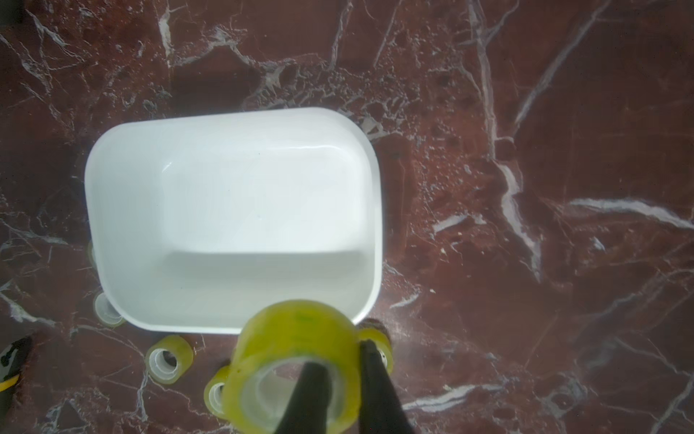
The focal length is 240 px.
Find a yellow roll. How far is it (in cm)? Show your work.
Position in the image: (162, 371)
Opposite edges: (154, 345), (183, 373)
Size in the image = √((183 - 154)² + (373 - 345)²) = 40 px
True size ≈ 4.4 cm
Depth = focal length × true size / size in the image = 240 × 4.4 / 40 = 26.4 cm
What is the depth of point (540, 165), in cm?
22.4
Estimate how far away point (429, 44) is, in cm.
22.2
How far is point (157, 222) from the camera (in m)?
0.260
